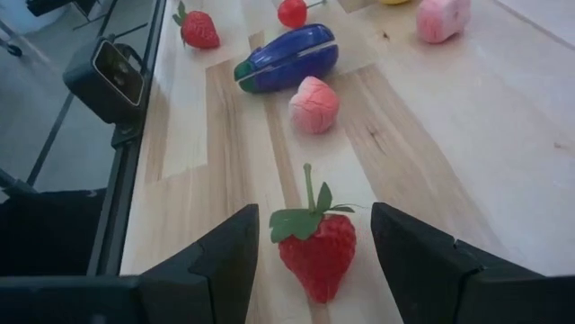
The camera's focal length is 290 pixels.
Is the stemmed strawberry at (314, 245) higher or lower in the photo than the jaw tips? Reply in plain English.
In the photo, the stemmed strawberry at (314, 245) appears lower than the jaw tips.
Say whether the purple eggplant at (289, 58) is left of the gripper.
Yes.
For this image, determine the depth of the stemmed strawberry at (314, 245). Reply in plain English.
The z-distance from the camera to the stemmed strawberry at (314, 245) is 0.11 m.
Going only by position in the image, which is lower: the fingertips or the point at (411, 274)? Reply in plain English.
The point at (411, 274) is lower in the image.
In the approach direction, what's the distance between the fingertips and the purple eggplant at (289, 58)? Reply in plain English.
Depth-wise, along the approach, the purple eggplant at (289, 58) lies in front of the fingers by 0.10 m.
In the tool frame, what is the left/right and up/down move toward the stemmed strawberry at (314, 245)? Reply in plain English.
To aim the arm at the stemmed strawberry at (314, 245), jog it 0.00 m left and 0.01 m down.
